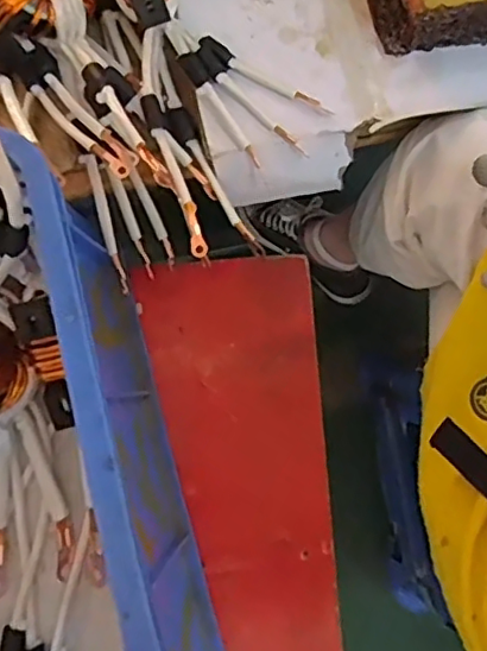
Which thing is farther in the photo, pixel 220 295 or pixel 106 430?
pixel 220 295

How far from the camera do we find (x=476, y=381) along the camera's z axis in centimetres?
52.4

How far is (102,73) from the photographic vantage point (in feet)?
1.659

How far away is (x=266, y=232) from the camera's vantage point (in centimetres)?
94.4

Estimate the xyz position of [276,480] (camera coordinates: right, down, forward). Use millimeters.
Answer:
(30, 126, 608)

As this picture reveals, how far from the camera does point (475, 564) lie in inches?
19.31

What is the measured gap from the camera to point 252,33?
0.549 m

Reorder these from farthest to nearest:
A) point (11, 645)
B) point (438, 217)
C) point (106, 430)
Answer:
1. point (11, 645)
2. point (438, 217)
3. point (106, 430)

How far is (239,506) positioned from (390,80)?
0.381 metres

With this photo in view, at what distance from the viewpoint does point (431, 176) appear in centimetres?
49.8

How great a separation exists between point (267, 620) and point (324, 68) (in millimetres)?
453

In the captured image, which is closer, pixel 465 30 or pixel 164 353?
pixel 465 30

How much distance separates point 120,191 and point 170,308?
11.2 centimetres

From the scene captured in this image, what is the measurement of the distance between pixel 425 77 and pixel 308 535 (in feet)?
1.302

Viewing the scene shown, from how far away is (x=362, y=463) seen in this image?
131.4 centimetres

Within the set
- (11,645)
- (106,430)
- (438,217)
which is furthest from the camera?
(11,645)

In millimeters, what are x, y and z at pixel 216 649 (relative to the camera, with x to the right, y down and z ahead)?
(-17, 244, 586)

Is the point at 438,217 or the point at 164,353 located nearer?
the point at 438,217

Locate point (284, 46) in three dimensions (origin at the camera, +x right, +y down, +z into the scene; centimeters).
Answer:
(3.4, -23.9, 54.8)

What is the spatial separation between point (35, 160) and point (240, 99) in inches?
7.19

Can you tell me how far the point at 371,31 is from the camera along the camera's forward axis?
1.768ft

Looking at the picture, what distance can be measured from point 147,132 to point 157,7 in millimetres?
97

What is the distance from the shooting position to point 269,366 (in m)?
0.617
